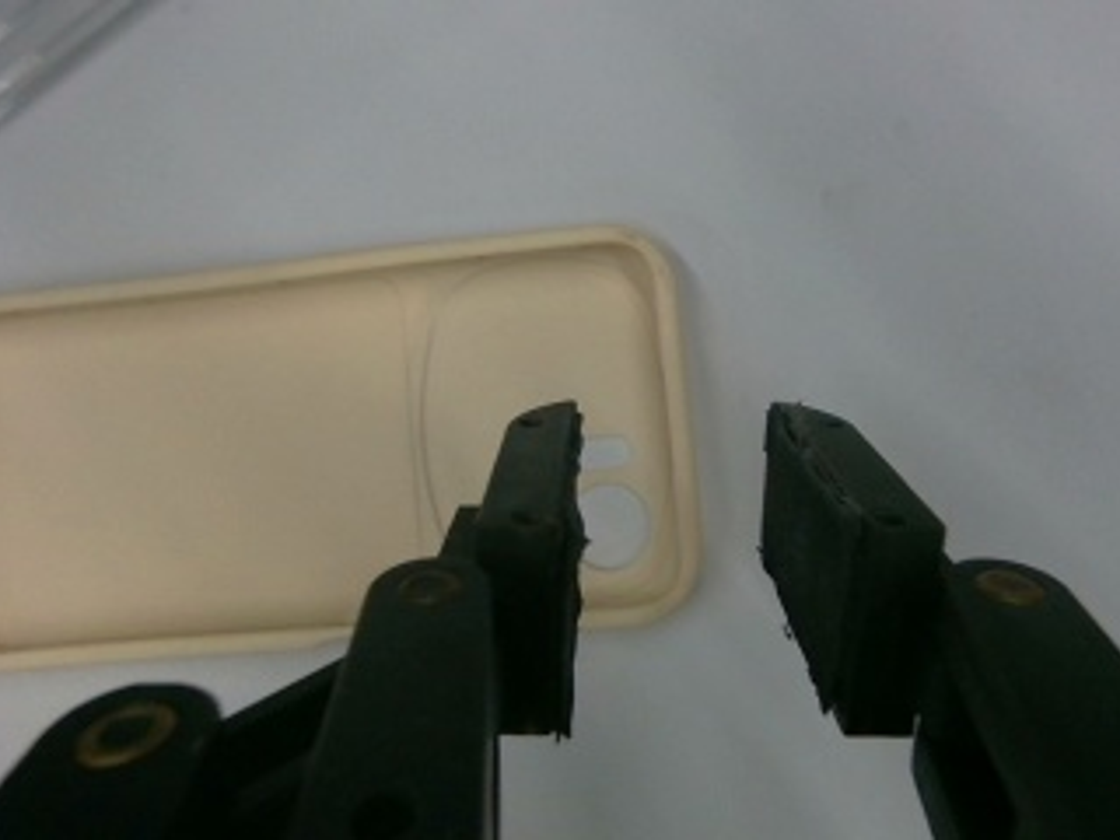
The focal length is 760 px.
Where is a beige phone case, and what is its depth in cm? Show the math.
Location: (201, 446)
Edge pixels: (285, 265), (312, 642)
Span in pixels = √((312 - 285)² + (642 - 265)²) = 378 px
Actual span ≈ 8.3 cm
Depth = focal length × actual span / span in pixels = 760 × 8.3 / 378 = 16.7 cm
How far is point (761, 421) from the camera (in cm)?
16.0
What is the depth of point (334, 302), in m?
0.167
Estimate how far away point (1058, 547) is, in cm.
15.5
